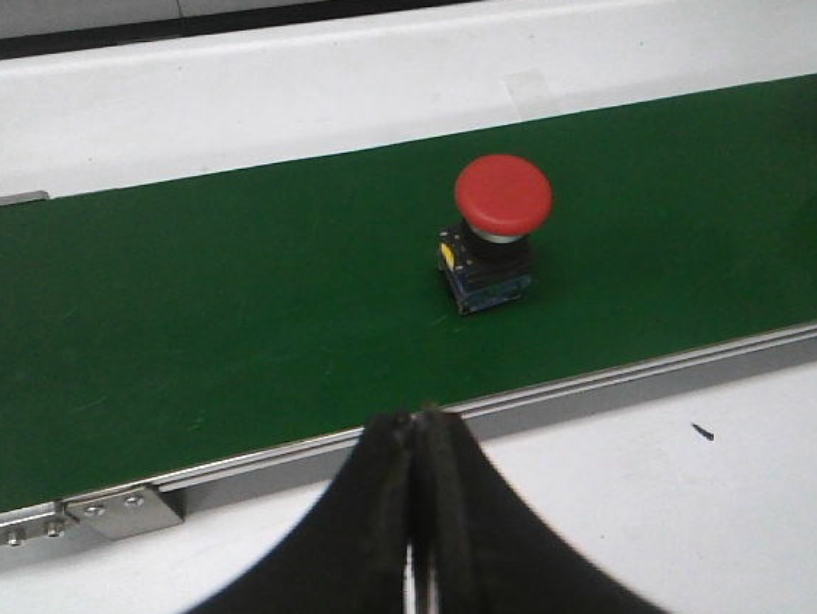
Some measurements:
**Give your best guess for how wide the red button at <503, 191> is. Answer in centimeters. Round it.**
Approximately 4 cm

